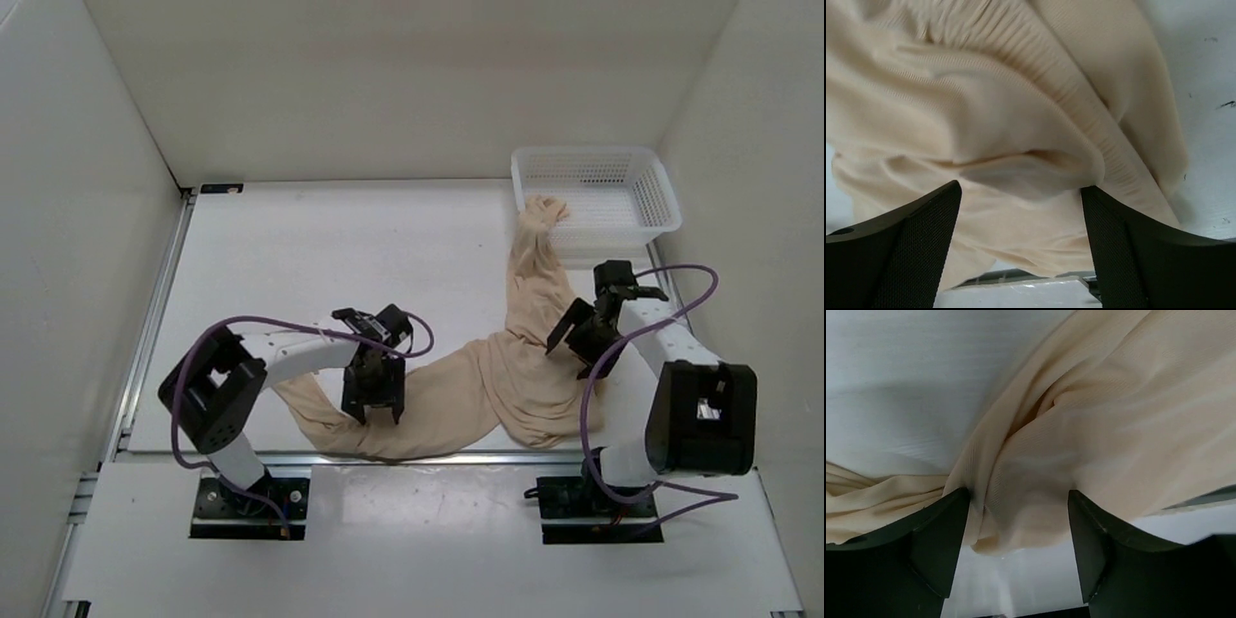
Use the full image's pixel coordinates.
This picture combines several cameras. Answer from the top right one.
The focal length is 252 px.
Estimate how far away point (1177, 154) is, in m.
0.147
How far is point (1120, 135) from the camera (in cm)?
13.5
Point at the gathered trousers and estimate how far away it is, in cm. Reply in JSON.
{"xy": [1018, 121], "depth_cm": 12.8}
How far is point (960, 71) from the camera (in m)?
0.118
